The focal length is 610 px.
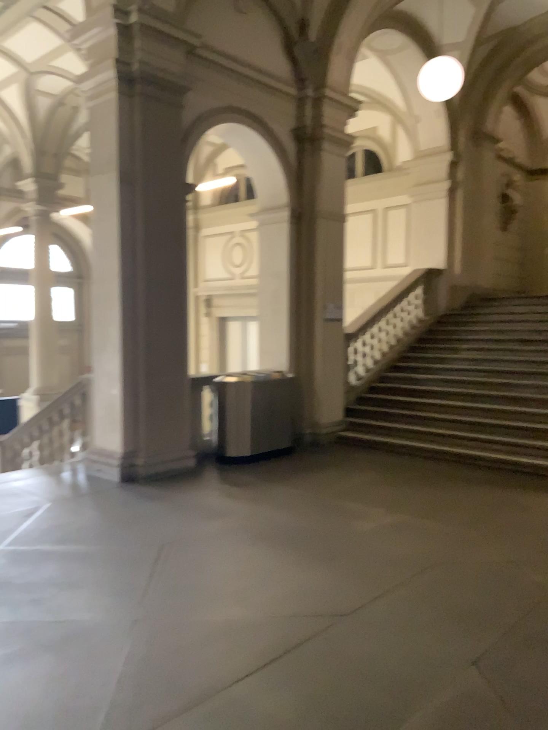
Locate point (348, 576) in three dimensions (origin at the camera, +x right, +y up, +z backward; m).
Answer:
(0.47, -1.38, -3.85)

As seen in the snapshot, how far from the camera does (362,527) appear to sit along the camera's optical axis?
4.74 meters

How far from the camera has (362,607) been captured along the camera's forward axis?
11.3 ft

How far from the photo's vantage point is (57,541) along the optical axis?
4.41 metres

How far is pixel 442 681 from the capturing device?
2.73 m

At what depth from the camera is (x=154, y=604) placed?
136 inches

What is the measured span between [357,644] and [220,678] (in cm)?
72

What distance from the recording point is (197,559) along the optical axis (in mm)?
4113

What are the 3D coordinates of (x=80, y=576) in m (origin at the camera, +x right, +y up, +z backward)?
(-1.21, -1.37, -3.83)

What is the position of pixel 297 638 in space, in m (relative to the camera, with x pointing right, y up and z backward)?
(0.12, -1.42, -3.09)

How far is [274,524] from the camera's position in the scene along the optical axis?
15.8ft

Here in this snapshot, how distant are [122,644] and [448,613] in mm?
1735

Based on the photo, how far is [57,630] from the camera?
3158 millimetres

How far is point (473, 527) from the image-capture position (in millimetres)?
4723
